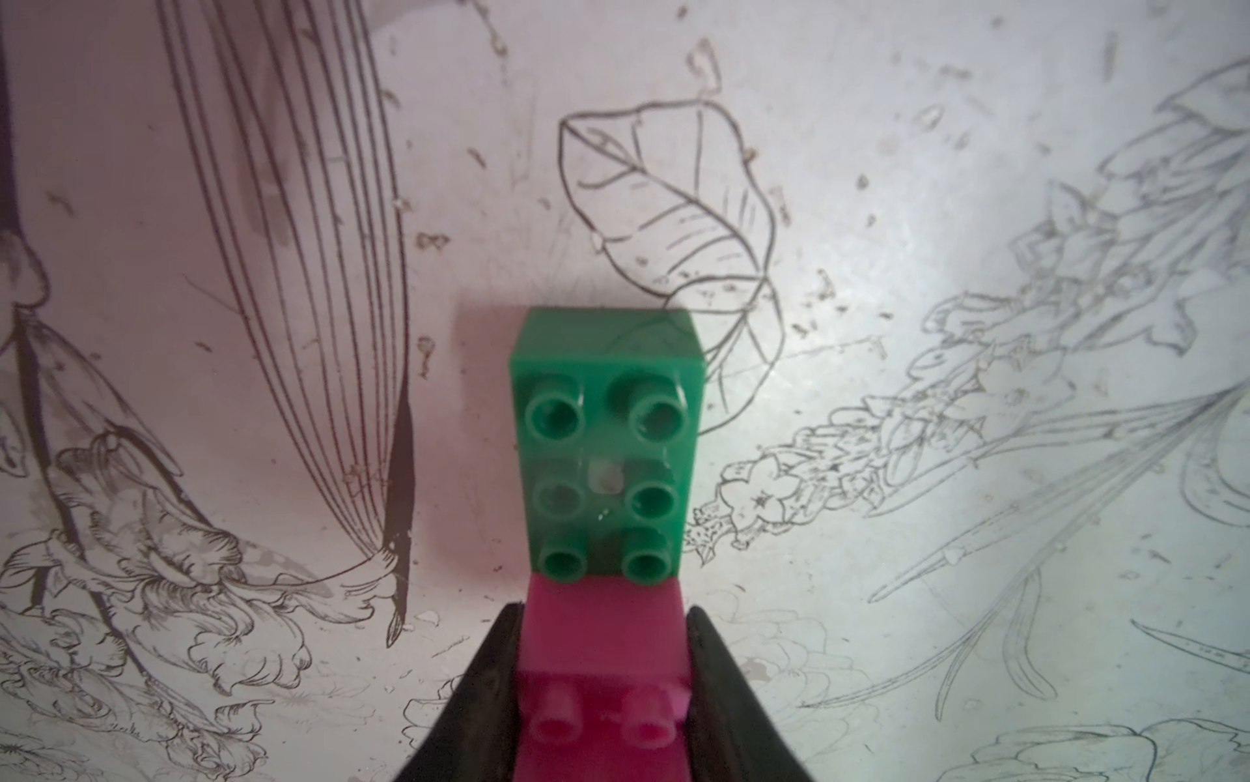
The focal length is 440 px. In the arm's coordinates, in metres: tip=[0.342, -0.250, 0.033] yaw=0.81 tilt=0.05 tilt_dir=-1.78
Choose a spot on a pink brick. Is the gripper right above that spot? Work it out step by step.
Pink brick: at (607, 630)
Going straight down, the gripper lands at: (605, 631)
Error right in the picture ≈ 0.001 m
Error up in the picture ≈ 0.009 m
Picture right, in the arm's axes = (cos(yaw), sin(yaw)) = (cos(0.81), sin(0.81)) = (0.689, 0.724)
Picture up, in the arm's axes = (-sin(yaw), cos(yaw)) = (-0.724, 0.689)
Move = error right * picture right + error up * picture up = 0.001 * (0.689, 0.724) + 0.009 * (-0.724, 0.689) = (-0.006, 0.007) m
New position = tip + move = (0.342, -0.250) + (-0.006, 0.007) = (0.336, -0.243) m
Distance to move = sqrt((-0.006)^2 + 0.007^2) = 0.009 m
Lined up (within 0.02 m)? 0.009 < 0.02, so yes
